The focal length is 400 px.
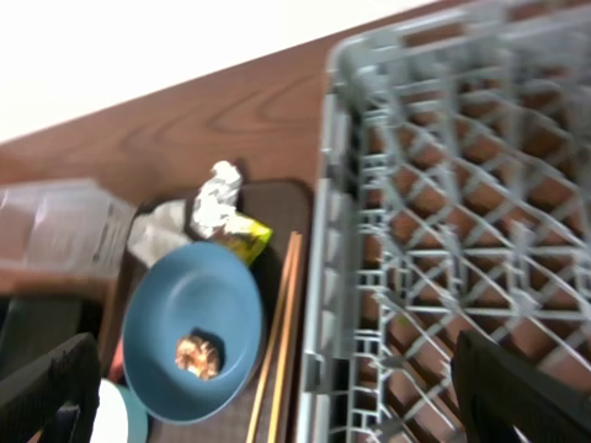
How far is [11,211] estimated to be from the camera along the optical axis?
28.35 inches

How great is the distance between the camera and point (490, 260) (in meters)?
0.375

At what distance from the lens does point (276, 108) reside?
573 millimetres

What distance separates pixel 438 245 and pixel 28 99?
812 mm

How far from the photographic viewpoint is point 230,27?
0.570m

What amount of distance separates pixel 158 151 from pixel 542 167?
54.4 centimetres

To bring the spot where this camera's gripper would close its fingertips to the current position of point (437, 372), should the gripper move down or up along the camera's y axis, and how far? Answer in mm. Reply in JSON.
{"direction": "down", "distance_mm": 105}

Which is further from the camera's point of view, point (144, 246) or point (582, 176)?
point (144, 246)

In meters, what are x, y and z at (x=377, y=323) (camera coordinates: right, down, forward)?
(0.083, 0.103, 0.409)

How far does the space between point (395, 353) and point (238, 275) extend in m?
0.197

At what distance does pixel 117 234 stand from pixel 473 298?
47.9 centimetres

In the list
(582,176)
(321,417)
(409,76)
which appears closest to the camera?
(321,417)

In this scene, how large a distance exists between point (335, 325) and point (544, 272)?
0.185 meters

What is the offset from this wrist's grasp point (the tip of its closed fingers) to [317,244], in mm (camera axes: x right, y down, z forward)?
(23, -14, 265)

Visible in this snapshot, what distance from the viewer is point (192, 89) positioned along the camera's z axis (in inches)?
26.56

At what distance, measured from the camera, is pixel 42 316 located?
2.127 feet

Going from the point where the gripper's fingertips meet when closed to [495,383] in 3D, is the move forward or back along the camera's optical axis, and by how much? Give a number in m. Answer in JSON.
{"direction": "back", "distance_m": 0.017}

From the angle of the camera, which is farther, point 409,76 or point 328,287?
point 409,76

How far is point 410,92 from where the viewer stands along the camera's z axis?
0.467 m

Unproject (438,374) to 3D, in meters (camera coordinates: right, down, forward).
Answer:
(0.131, 0.141, 0.371)

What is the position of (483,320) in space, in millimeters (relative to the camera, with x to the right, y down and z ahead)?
(168, 89, 363)

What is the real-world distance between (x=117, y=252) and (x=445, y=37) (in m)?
0.512

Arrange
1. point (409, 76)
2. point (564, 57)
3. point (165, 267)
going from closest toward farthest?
1. point (564, 57)
2. point (409, 76)
3. point (165, 267)

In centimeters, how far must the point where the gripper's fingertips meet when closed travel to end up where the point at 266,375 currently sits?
37.3

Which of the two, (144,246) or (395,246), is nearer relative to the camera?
(395,246)

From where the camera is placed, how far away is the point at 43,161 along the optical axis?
0.822m

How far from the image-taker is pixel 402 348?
1.292ft
